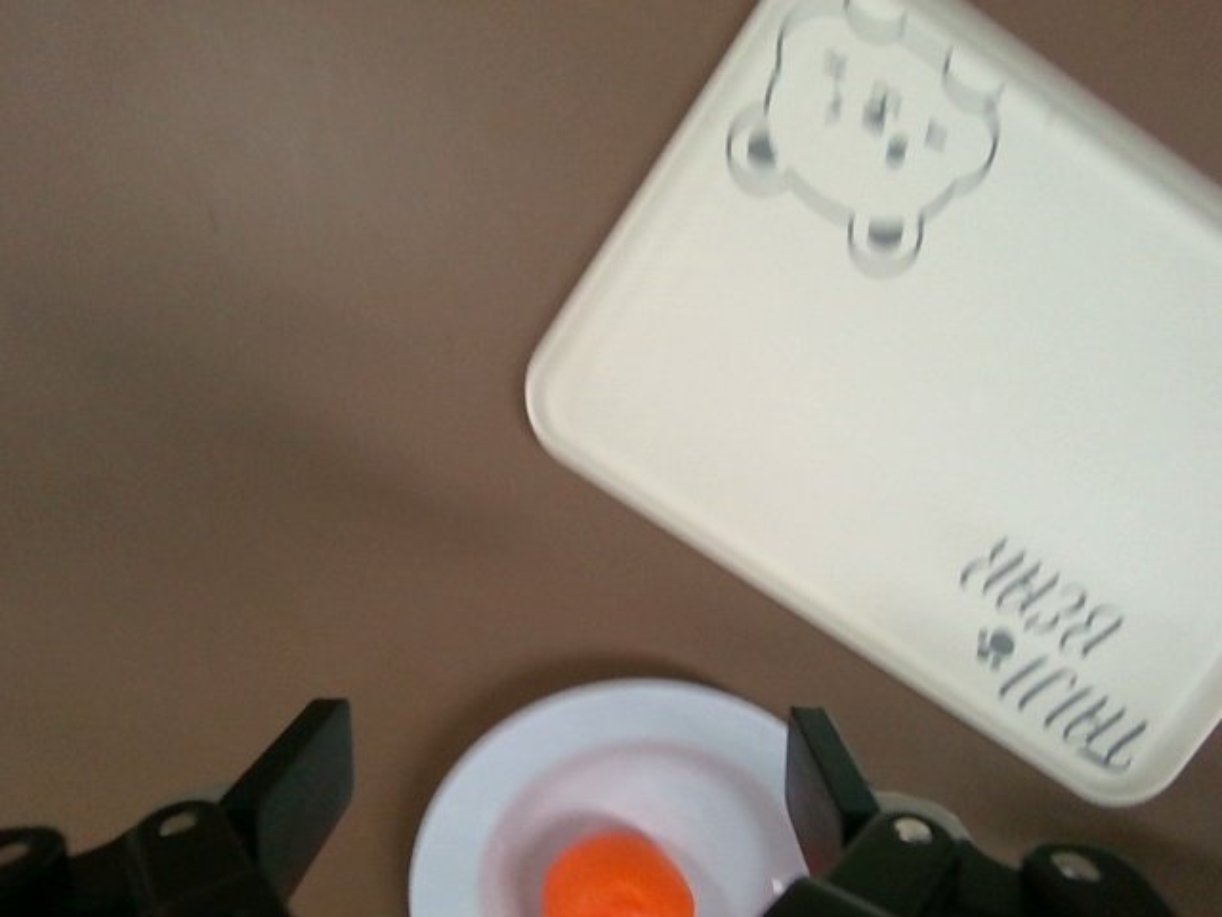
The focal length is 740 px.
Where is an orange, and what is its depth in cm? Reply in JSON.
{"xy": [613, 874], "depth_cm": 35.3}
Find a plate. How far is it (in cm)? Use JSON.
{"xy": [676, 763], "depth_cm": 35.8}
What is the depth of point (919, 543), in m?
0.356
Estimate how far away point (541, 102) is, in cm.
34.1
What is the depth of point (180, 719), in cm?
36.7
